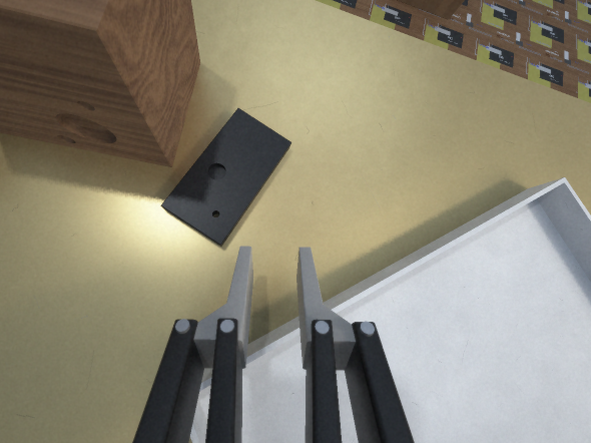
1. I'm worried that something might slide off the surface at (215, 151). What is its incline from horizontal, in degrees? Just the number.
0
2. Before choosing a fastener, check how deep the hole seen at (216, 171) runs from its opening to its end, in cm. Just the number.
0.4
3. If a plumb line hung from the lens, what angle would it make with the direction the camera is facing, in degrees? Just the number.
17
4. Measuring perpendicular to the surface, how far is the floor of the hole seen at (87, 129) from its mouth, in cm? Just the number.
0.5
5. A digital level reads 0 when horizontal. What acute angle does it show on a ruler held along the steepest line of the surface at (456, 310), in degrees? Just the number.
0
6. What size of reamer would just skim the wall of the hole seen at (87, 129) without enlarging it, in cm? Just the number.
2.6
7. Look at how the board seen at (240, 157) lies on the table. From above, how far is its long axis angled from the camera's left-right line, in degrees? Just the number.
59
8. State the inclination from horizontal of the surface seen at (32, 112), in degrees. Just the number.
90
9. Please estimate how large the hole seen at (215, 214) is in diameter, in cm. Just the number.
0.4
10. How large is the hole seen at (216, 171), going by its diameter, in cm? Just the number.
1.1
